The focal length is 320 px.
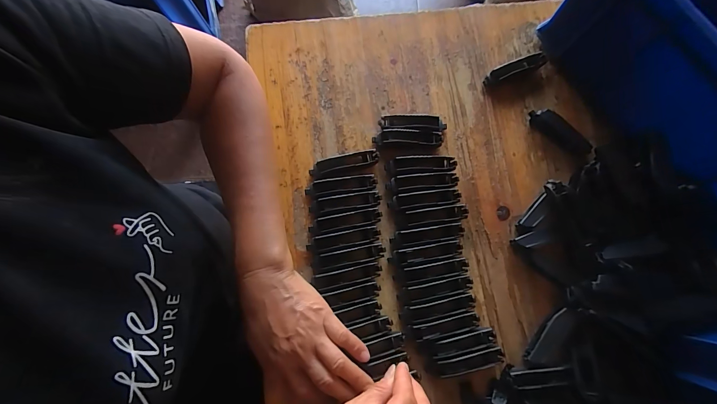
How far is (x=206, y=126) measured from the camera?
29.9 cm

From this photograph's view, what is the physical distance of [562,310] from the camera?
316 mm

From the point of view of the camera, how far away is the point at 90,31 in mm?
200

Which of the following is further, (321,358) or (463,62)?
(463,62)

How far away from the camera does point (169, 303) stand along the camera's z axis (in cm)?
24.5

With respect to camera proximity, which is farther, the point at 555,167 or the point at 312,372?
the point at 555,167

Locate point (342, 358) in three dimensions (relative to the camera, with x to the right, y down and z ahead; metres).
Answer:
(-0.014, 0.138, 0.281)

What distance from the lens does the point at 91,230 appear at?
0.640 feet

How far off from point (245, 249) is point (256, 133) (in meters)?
0.11

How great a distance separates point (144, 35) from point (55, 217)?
0.14m

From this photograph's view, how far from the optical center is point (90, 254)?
19.2 centimetres

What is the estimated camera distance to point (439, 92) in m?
0.38

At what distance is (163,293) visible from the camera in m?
0.24

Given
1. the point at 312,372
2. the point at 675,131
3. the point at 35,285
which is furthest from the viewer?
the point at 675,131

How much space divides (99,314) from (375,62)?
348 mm

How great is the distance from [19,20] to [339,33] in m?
0.29

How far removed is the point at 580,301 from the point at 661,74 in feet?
0.75

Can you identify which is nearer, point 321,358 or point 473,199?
point 321,358

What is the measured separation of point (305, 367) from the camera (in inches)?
10.99

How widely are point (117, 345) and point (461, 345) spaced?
0.917ft

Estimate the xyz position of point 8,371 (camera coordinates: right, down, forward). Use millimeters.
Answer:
(-169, 82, 154)

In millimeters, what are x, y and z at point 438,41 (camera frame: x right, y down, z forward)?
(97, -195, 387)

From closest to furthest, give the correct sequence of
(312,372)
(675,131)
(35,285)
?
(35,285)
(312,372)
(675,131)
